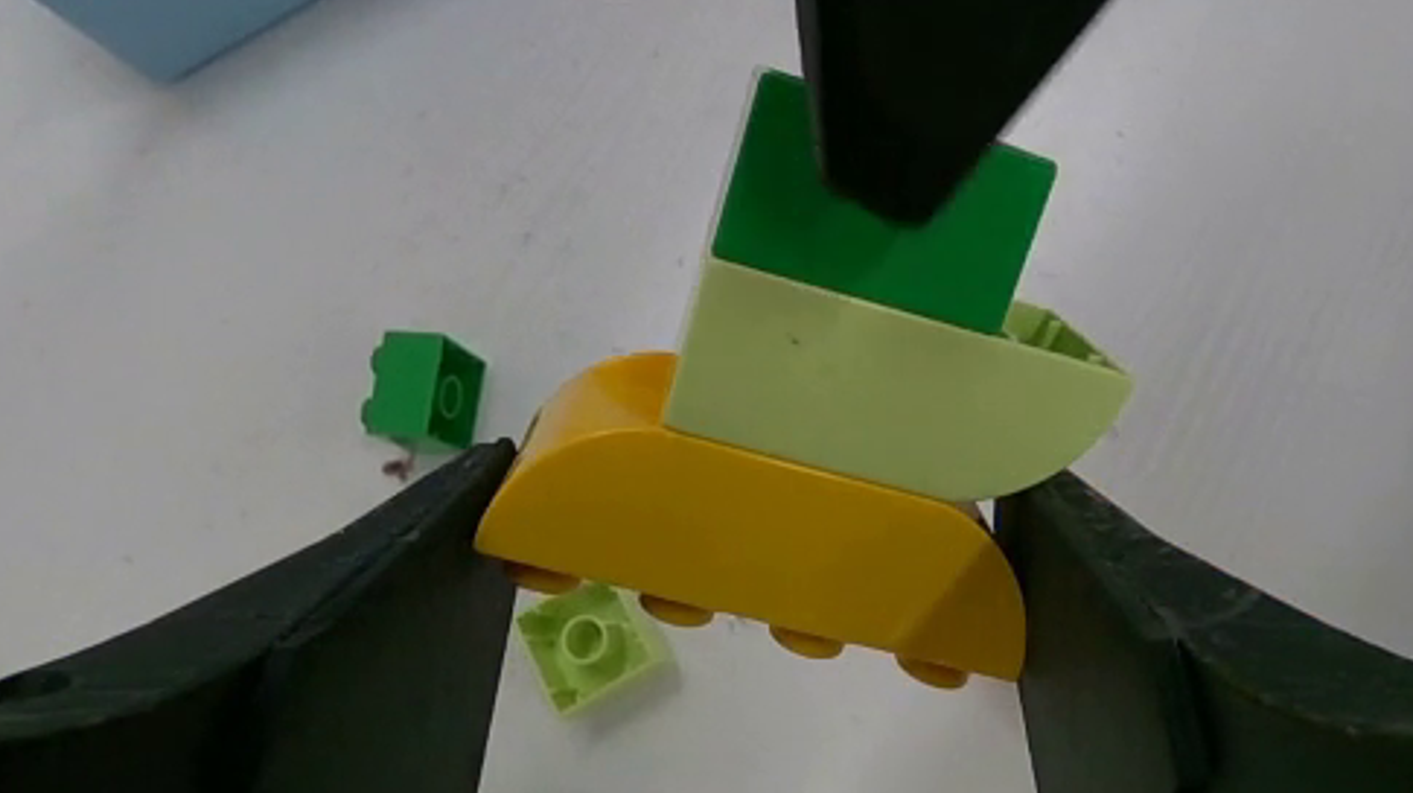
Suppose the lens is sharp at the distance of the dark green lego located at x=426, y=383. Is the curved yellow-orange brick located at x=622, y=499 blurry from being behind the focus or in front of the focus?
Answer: in front of the focus
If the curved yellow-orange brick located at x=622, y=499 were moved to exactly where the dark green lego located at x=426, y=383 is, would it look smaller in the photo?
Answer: yes
